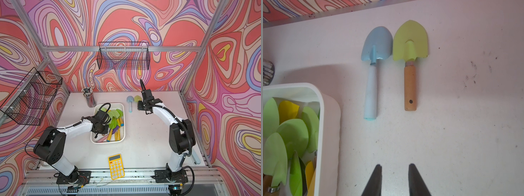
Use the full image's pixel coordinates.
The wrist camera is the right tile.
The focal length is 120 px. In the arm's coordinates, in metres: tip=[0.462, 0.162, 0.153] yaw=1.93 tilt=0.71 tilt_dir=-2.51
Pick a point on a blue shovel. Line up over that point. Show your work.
Blue shovel: at (376, 44)
Going straight down, the gripper lands at: (412, 148)
Offset right in the image ~ -0.069 m
Offset up in the image ~ 0.199 m
Image right, in the arm's axes = (cos(yaw), sin(yaw)) = (cos(1.93), sin(1.93)) = (-0.352, 0.936)
Image up, in the arm's axes = (-sin(yaw), cos(yaw)) = (-0.936, -0.352)
Move = offset right * image right + offset up * image up = -0.069 * (-0.352, 0.936) + 0.199 * (-0.936, -0.352) = (-0.162, -0.135) m
Target = tip + move = (0.462, 0.162) + (-0.162, -0.135) = (0.300, 0.027) m
Distance to move = sqrt((-0.162)**2 + (-0.135)**2) = 0.211 m
Lined up already (within 0.02 m)? 0.211 >= 0.02, so no
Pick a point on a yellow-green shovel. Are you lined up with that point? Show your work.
Yellow-green shovel: at (409, 42)
Going straight down, the gripper lands at: (412, 148)
Offset right in the image ~ 0.001 m
Offset up in the image ~ 0.194 m
Image right, in the arm's axes = (cos(yaw), sin(yaw)) = (cos(1.93), sin(1.93)) = (-0.352, 0.936)
Image up, in the arm's axes = (-sin(yaw), cos(yaw)) = (-0.936, -0.352)
Move = offset right * image right + offset up * image up = 0.001 * (-0.352, 0.936) + 0.194 * (-0.936, -0.352) = (-0.182, -0.067) m
Target = tip + move = (0.462, 0.162) + (-0.182, -0.067) = (0.280, 0.095) m
Distance to move = sqrt((-0.182)**2 + (-0.067)**2) = 0.194 m
Lined up (within 0.02 m)? 0.194 >= 0.02, so no
